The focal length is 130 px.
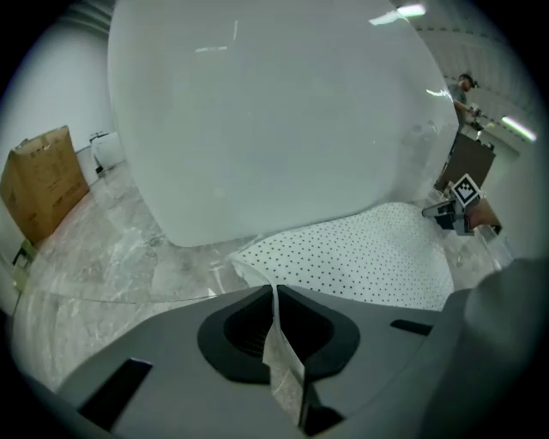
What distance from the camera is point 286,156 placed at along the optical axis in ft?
0.64

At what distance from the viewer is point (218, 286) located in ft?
0.65

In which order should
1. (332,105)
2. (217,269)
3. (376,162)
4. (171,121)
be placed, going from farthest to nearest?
(376,162), (217,269), (332,105), (171,121)

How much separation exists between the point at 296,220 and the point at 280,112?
217 millimetres

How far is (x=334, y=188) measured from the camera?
0.27m

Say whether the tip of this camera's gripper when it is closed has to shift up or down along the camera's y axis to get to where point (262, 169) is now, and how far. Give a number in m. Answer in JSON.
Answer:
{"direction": "up", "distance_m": 0.134}

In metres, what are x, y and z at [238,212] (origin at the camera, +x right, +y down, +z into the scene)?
(-0.065, -0.015, 0.236)

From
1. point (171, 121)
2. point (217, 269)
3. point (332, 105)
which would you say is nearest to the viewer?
point (171, 121)

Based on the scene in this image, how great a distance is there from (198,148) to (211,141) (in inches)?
0.79

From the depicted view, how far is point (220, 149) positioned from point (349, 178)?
27.0 centimetres

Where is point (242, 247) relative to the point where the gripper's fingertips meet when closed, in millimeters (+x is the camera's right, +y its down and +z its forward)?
(-74, 3, 155)

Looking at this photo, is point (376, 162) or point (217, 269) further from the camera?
point (376, 162)

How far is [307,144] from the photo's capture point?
19.0 centimetres

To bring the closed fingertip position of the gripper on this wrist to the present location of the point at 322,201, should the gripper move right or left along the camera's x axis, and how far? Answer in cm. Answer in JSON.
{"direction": "right", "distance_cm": 10.2}

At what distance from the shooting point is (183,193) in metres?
0.18

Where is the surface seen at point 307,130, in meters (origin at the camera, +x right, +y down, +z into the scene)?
(0.052, -0.139, 0.174)

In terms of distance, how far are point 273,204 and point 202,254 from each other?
17.6cm

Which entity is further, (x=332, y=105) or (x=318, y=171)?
(x=318, y=171)

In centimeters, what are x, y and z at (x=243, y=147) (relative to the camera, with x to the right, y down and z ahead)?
(-4.3, -10.2, 16.7)

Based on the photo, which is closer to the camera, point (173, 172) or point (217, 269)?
point (173, 172)

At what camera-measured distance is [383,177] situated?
303 mm

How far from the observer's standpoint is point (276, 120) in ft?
0.51

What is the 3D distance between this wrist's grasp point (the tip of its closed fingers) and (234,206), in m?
0.16

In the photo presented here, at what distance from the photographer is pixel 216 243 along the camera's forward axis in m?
0.27

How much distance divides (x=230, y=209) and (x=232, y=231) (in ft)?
0.19

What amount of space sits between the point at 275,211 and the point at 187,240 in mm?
195

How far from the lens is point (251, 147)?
0.559 ft
